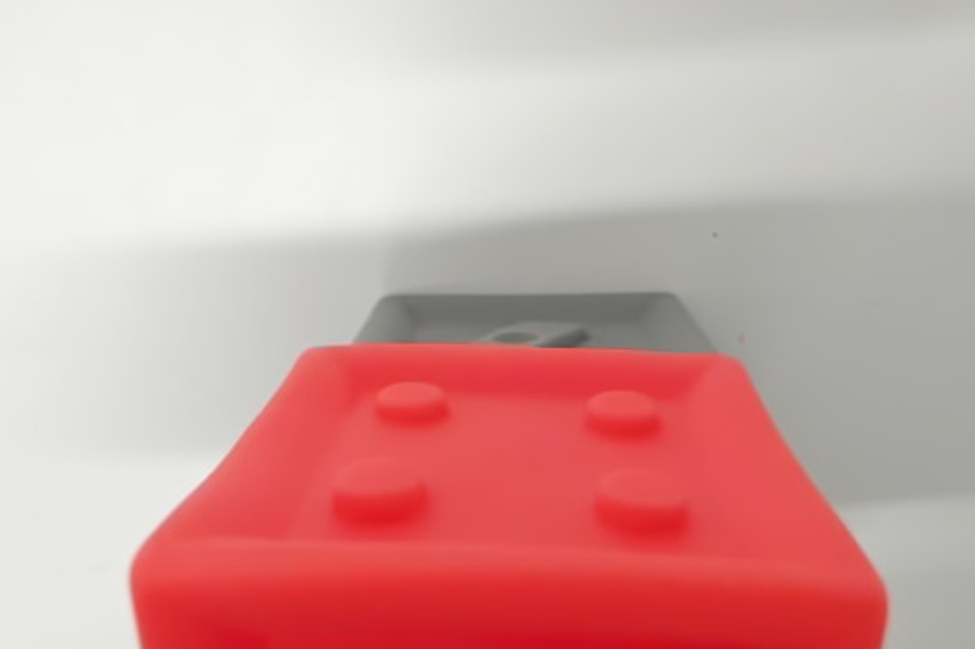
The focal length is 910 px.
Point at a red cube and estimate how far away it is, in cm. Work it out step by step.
Position in the image: (473, 568)
Edge pixels: (134, 568), (871, 568)
Span in the image = 871 - 134 = 737 px
Actual span: about 5.5 cm
Depth = focal length * actual span / span in the image = 910 * 5.5 / 737 = 6.8 cm
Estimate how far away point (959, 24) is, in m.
0.152
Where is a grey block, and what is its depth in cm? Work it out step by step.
Position in the image: (640, 319)
Edge pixels: (366, 321), (694, 321)
Span in the image = 694 - 366 = 328 px
Actual span: about 5.7 cm
Depth = focal length * actual span / span in the image = 910 * 5.7 / 328 = 15.8 cm
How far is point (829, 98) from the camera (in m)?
0.156
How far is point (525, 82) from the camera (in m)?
0.155
